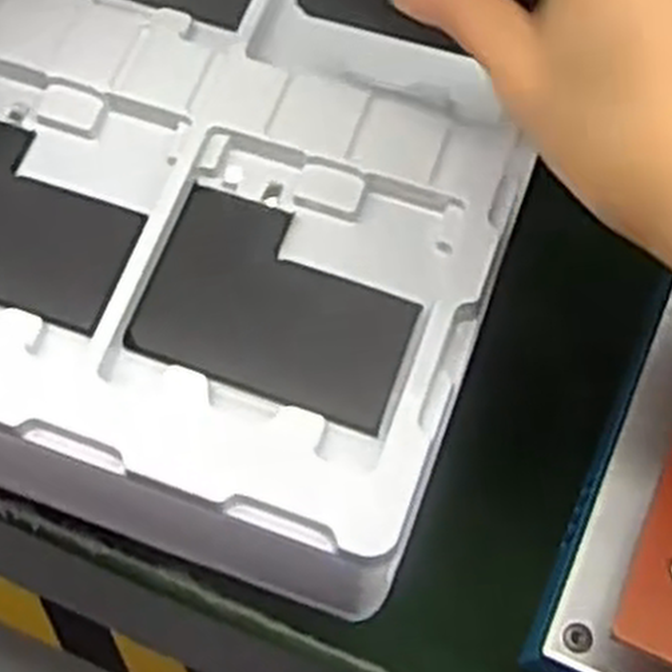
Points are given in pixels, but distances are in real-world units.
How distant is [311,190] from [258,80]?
0.046 m

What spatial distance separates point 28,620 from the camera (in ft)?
3.752

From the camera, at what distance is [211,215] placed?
36.7cm

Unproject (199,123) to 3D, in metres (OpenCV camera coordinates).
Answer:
(-0.048, -0.075, 0.371)

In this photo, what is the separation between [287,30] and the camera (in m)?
0.383

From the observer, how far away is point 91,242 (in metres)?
0.358

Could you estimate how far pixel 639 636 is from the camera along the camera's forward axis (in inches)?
13.56

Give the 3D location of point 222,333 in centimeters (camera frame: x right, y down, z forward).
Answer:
(-3.8, -0.1, 35.2)

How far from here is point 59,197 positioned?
367mm

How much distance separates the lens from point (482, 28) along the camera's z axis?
28.6 cm

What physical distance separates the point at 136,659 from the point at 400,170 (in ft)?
2.969

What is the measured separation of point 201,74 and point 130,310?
0.301 ft

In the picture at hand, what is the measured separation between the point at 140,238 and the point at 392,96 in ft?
0.331

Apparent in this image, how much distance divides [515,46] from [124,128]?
0.157 m

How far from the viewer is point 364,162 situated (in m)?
0.365

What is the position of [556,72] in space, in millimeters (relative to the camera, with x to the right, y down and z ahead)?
(53, -64, 262)

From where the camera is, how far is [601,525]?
0.391 meters

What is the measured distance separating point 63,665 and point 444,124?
3.028ft
